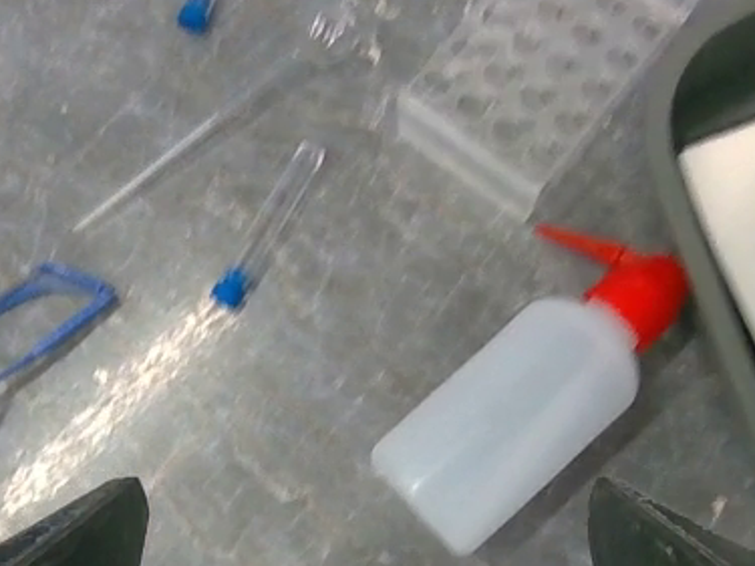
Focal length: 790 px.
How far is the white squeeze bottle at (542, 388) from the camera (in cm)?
31.5
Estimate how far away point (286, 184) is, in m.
0.38
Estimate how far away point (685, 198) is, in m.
0.30
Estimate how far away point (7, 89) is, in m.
0.39
